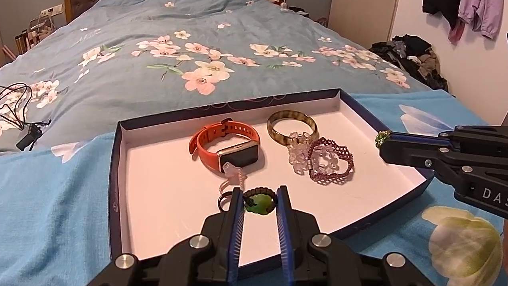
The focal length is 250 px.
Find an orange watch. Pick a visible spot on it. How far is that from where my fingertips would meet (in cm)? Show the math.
Where the fingertips would meet: at (257, 196), depth ≈ 13.1 cm
Orange watch: at (243, 154), depth ≈ 23.5 cm
Ahead = object depth - fingertip depth = 23.5 - 13.1 = 10.4 cm
Right of the fingertips ≈ -1.4 cm
Down from the fingertips ≈ -1.3 cm
Total distance = √(ahead² + right² + down²) = √(10.4² + (-1.4)² + (-1.3)²) = 10.6 cm
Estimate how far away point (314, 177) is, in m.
0.24
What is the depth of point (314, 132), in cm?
28.5
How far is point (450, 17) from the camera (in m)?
1.06
